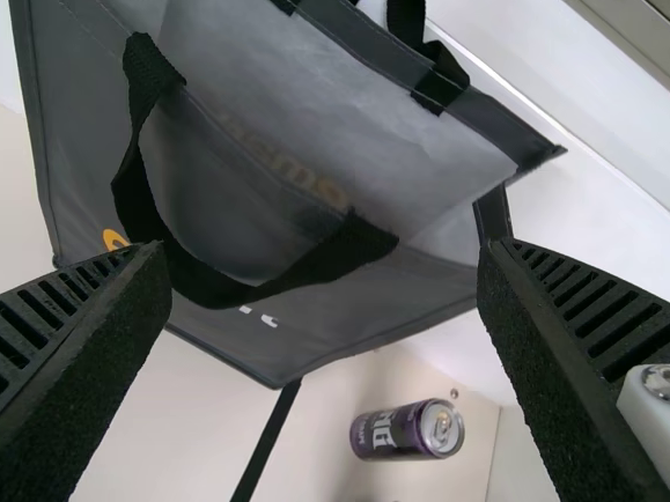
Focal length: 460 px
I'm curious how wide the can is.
0.05 m.
